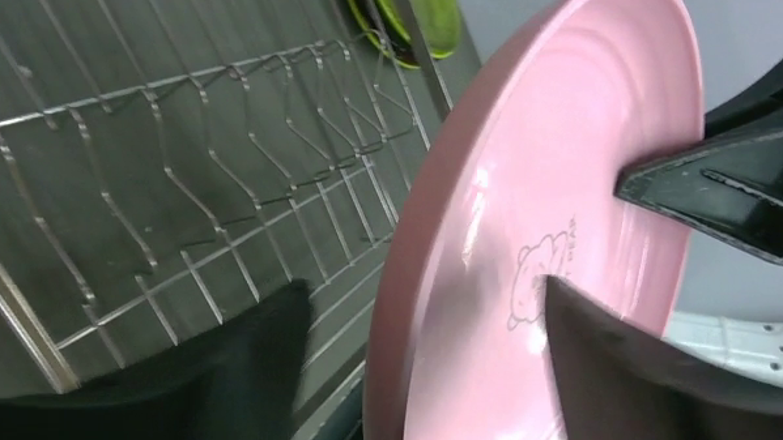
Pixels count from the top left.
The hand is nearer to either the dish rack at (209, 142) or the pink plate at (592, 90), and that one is the pink plate.
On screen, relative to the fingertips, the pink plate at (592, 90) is higher.
